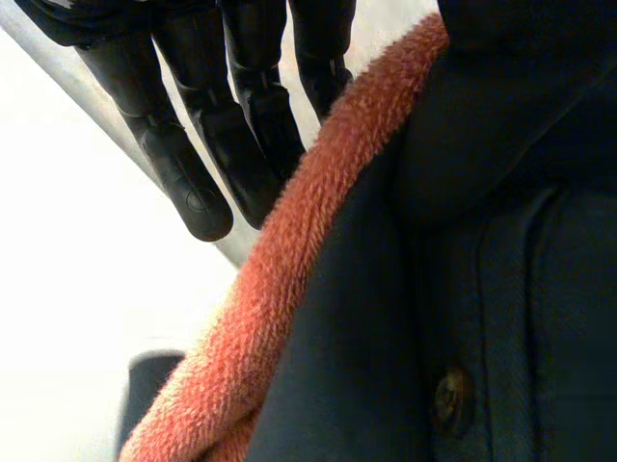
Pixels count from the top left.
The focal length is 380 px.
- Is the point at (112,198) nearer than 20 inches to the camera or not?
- No
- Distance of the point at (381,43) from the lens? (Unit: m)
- 0.495 metres
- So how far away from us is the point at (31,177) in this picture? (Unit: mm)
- 594 millimetres
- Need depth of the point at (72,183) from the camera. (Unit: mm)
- 614 millimetres
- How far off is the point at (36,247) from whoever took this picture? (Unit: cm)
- 57.9 centimetres
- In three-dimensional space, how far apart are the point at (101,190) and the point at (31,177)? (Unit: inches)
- 4.0 inches
